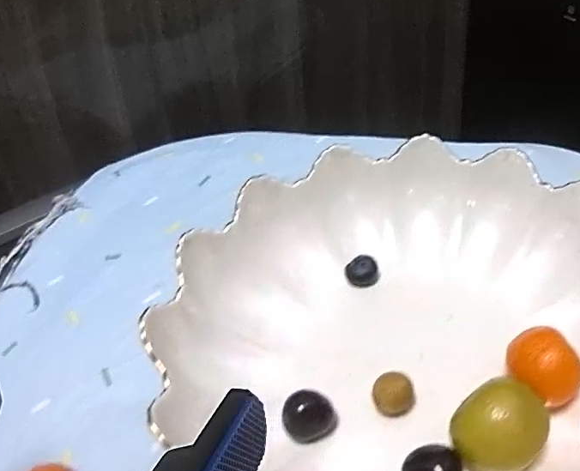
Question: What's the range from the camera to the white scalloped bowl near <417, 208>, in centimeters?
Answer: 35.7

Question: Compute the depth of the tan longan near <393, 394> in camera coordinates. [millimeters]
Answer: 261

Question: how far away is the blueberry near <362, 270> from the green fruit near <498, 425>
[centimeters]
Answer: 15.1

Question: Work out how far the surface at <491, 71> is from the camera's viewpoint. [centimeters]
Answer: 62.4

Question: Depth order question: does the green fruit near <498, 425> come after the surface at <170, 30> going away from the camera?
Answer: No

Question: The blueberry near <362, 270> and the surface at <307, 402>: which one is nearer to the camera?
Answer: surface at <307, 402>

